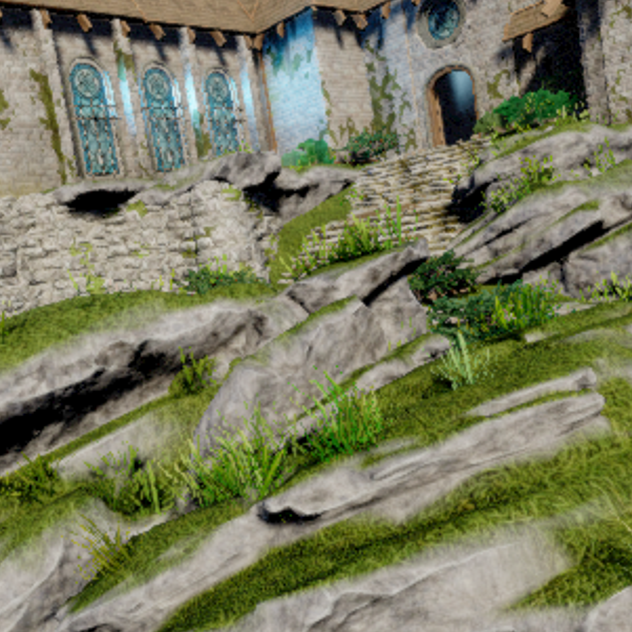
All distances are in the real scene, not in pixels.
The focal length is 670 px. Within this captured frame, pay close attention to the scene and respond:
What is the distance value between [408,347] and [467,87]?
1006 inches

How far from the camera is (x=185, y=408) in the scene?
30.0 ft

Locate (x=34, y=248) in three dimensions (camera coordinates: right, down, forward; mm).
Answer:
(-8492, -2019, 19126)

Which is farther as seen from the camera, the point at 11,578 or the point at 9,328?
the point at 9,328

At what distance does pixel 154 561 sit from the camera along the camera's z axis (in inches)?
237

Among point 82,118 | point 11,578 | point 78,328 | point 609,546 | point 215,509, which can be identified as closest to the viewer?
point 609,546

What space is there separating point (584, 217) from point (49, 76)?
620 inches

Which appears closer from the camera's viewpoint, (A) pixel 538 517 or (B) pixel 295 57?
(A) pixel 538 517

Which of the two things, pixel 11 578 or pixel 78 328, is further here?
pixel 78 328

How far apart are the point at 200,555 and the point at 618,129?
16160 mm

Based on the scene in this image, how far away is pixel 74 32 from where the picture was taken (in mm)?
21395

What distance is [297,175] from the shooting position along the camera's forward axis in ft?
72.8

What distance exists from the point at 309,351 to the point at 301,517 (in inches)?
88.5

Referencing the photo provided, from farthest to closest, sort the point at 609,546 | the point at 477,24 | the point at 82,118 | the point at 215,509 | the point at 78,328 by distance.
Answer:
the point at 477,24 → the point at 82,118 → the point at 78,328 → the point at 215,509 → the point at 609,546

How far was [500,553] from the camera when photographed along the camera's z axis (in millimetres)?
4826

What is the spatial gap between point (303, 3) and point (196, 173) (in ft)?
33.1

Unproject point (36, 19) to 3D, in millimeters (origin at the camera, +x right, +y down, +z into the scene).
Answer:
(-8748, -9244, 19981)

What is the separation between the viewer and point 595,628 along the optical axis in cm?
440

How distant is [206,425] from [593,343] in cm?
395

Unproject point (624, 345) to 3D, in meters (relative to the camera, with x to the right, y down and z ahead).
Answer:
(2.83, 0.29, 6.95)

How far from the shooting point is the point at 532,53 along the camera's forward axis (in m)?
24.5

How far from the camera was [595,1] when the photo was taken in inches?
798

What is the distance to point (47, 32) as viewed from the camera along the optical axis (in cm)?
2016
